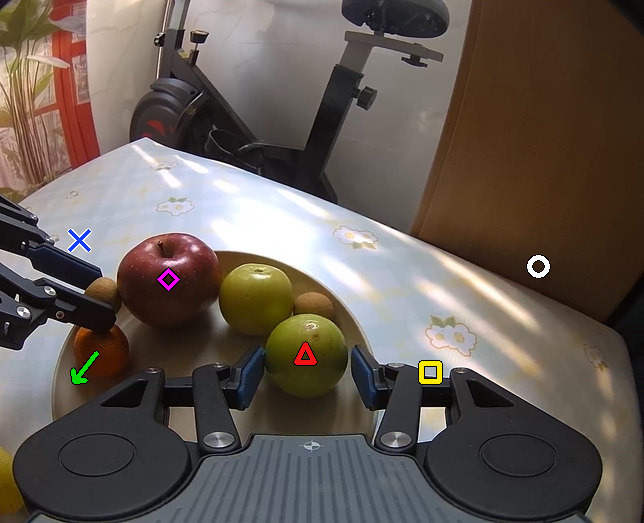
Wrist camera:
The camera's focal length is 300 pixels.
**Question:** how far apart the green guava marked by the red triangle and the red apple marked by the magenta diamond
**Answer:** 8.9cm

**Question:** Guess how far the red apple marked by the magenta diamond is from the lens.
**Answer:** 15.6cm

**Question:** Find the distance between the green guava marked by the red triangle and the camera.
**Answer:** 12.7cm

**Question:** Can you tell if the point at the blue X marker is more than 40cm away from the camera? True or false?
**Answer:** False

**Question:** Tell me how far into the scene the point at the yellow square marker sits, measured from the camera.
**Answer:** 19.2cm

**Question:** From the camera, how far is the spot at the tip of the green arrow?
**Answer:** 13.7cm

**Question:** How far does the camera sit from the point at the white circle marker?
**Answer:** 27.9cm

